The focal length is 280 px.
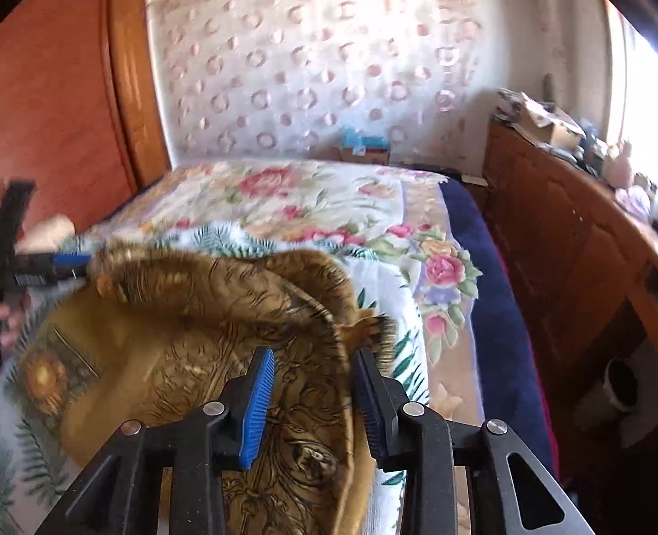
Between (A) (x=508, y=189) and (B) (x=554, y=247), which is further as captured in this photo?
(A) (x=508, y=189)

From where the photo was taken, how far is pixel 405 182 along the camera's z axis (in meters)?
1.235

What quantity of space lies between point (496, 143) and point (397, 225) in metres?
1.225

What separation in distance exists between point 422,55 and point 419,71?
0.384 ft

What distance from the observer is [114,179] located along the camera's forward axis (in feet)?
3.292

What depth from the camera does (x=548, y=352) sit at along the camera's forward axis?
91.6 centimetres

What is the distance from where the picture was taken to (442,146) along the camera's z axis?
1.795m

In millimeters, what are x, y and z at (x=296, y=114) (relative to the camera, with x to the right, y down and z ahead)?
(-216, -1082, 1802)

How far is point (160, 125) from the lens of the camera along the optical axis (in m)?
1.711

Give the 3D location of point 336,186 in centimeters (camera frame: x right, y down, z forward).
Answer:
(3.2, -34.2, 117.1)

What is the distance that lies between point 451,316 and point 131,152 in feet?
4.935

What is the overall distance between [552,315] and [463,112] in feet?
4.716

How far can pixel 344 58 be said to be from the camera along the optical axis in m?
1.512

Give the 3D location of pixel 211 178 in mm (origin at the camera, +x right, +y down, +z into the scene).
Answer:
(-547, -427, 1230)

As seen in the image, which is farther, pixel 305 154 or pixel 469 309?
pixel 305 154

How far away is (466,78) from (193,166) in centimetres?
181.7

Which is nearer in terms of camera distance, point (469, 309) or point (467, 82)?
point (469, 309)

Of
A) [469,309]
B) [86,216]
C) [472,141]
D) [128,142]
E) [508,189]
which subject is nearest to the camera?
[469,309]

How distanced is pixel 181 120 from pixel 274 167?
1.258 m

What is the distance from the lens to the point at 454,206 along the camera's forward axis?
1083 mm

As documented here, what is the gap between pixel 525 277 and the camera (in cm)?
119.4

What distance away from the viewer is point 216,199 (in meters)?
1.073

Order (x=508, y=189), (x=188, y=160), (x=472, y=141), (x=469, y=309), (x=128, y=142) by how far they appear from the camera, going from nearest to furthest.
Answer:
1. (x=469, y=309)
2. (x=128, y=142)
3. (x=508, y=189)
4. (x=472, y=141)
5. (x=188, y=160)
